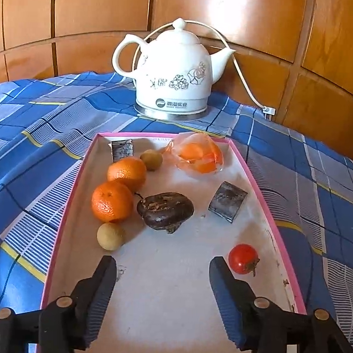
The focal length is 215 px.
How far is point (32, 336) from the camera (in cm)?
6.0
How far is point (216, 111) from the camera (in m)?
0.432
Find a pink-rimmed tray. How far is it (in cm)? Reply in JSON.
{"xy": [261, 204], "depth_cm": 20.1}
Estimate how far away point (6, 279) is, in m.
0.153
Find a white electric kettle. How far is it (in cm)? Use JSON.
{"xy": [176, 73], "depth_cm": 31.5}
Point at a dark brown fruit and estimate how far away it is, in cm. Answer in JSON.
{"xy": [165, 209], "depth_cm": 18.0}
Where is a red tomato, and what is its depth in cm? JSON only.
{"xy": [243, 258], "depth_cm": 16.1}
